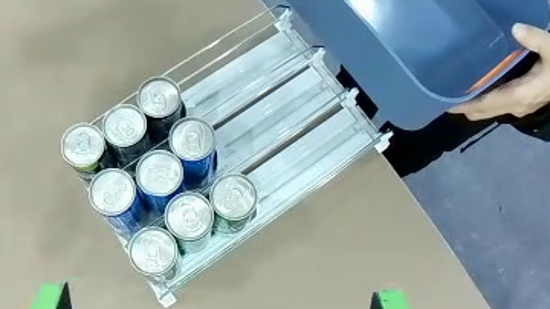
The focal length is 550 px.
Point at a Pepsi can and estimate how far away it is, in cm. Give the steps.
Position in the image: (159, 167)
Endpoints: (138, 182), (182, 182)
Size in the image = 182 - 138 = 44 px
Actual size ~ 4.8 cm
Distance = focal length * actual size / size in the image = 550 * 4.8 / 44 = 60.0 cm
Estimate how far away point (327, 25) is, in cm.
49.1
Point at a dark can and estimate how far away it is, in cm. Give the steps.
Position in the image: (193, 136)
Endpoints: (173, 152), (214, 152)
Size in the image = 214 - 173 = 41 px
Actual size ~ 4.5 cm
Distance = focal length * actual size / size in the image = 550 * 4.5 / 41 = 60.4 cm
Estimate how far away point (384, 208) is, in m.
0.72
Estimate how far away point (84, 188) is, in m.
0.73
